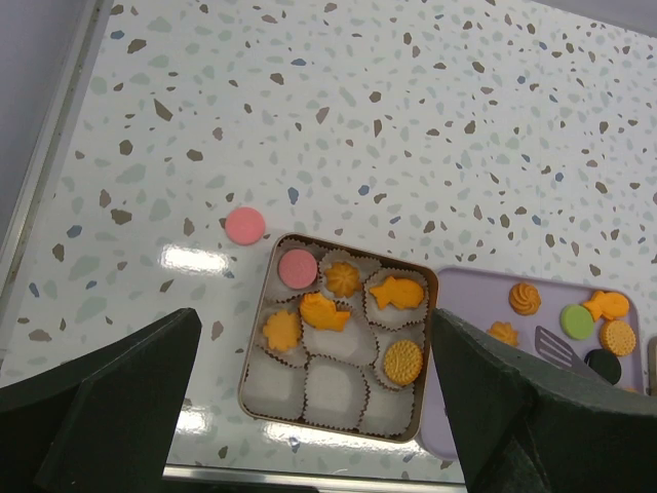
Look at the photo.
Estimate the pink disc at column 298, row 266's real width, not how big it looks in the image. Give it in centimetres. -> 4.2 centimetres
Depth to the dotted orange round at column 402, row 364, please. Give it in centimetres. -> 43.0 centimetres
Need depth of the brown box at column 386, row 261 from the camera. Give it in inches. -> 17.5 inches
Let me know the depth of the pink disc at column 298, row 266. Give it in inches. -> 17.3 inches
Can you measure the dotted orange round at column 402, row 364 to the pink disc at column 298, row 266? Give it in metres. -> 0.155 metres
